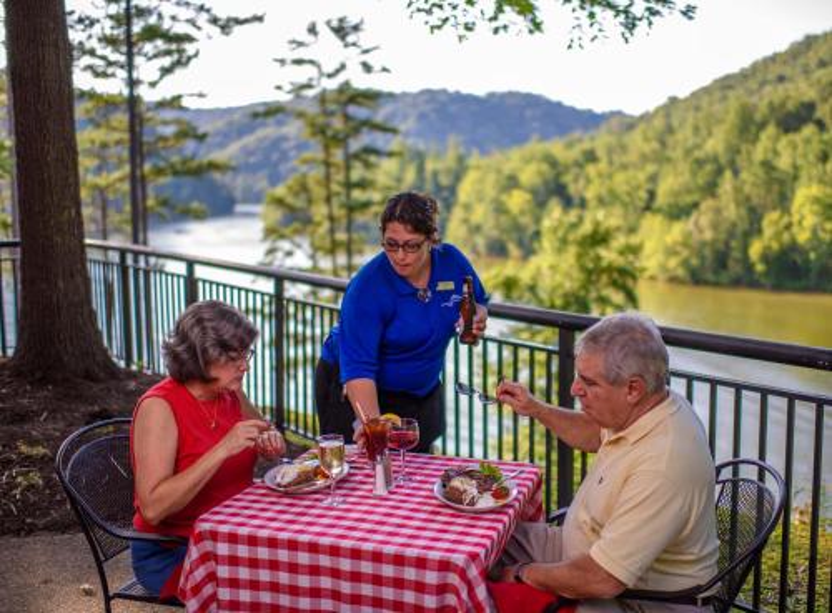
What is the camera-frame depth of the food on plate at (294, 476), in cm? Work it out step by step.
Edge pixels: (275, 478), (318, 467)
Actual size across the view ≈ 13.1 cm
Size in pixels = √((318 - 275)² + (478 - 467)²) = 44 px
Focal length ≈ 890 px
Depth = focal length × actual size / size in pixels = 890 × 13.1 / 44 = 265.0 cm
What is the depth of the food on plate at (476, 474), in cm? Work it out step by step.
Edge pixels: (441, 484), (502, 474)
Actual size across the view ≈ 18.0 cm
Size in pixels = √((502 - 441)² + (484 - 474)²) = 62 px
Depth = focal length × actual size / size in pixels = 890 × 18.0 / 62 = 258.4 cm
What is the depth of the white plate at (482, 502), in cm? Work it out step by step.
Edge pixels: (433, 493), (517, 494)
Actual size across the view ≈ 22.9 cm
Size in pixels = √((517 - 433)² + (494 - 493)²) = 84 px
Depth = focal length × actual size / size in pixels = 890 × 22.9 / 84 = 242.6 cm
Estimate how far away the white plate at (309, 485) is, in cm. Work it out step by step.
Edge pixels: (262, 479), (348, 473)
Actual size across the view ≈ 25.1 cm
Size in pixels = √((348 - 262)² + (479 - 473)²) = 86 px
Depth = focal length × actual size / size in pixels = 890 × 25.1 / 86 = 259.8 cm
